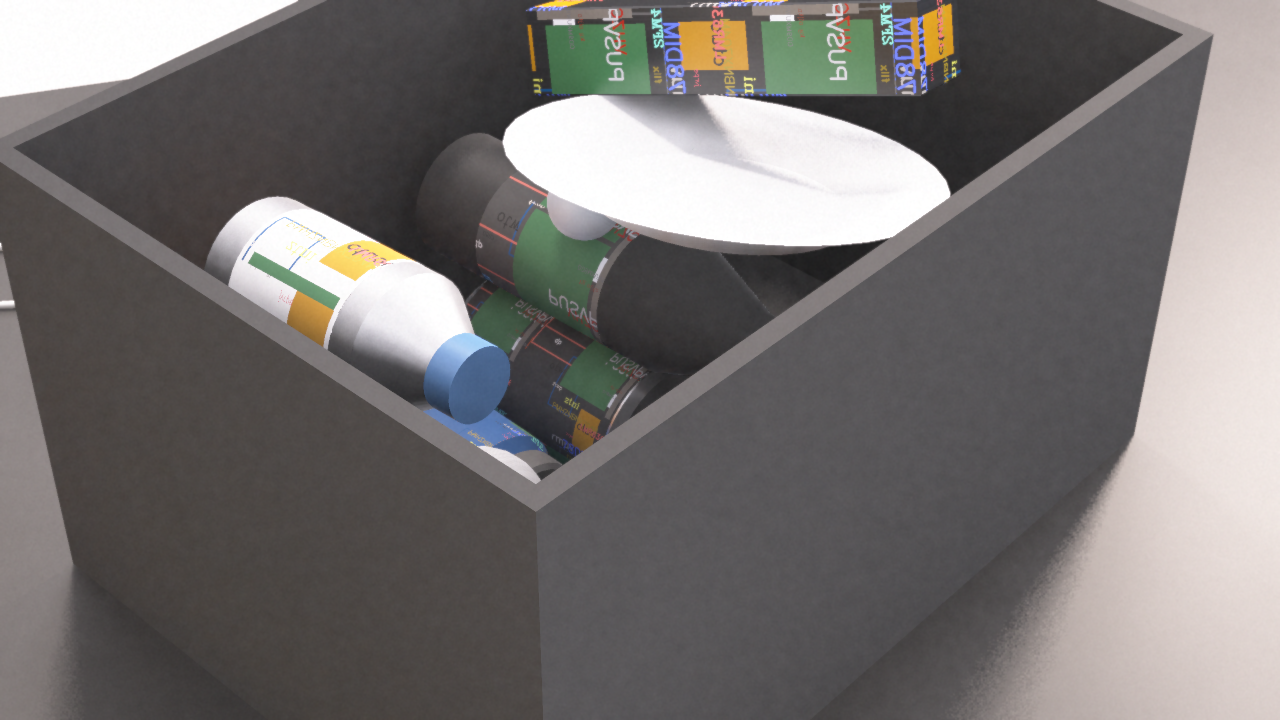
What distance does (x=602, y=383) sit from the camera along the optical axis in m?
0.931

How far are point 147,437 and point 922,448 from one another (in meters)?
0.305

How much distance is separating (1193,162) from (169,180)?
608 millimetres

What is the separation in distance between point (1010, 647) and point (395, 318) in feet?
1.064

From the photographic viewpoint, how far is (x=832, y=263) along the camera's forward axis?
1094 millimetres

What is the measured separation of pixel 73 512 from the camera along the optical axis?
914 millimetres

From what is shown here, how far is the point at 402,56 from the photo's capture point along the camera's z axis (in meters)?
0.947

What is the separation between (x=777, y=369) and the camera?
2.372 feet

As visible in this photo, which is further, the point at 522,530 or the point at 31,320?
the point at 31,320

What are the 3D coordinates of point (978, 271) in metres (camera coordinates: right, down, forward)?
(0.130, -0.034, 0.808)

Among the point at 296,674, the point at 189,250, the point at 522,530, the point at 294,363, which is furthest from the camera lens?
the point at 189,250

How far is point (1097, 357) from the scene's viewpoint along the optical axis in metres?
0.937

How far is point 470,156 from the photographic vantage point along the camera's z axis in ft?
3.141

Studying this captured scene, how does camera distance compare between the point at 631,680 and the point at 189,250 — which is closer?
the point at 631,680

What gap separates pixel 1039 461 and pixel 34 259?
43.8cm

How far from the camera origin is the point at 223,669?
0.879 m

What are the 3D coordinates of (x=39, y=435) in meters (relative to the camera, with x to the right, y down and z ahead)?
(-0.288, 0.036, 1.011)
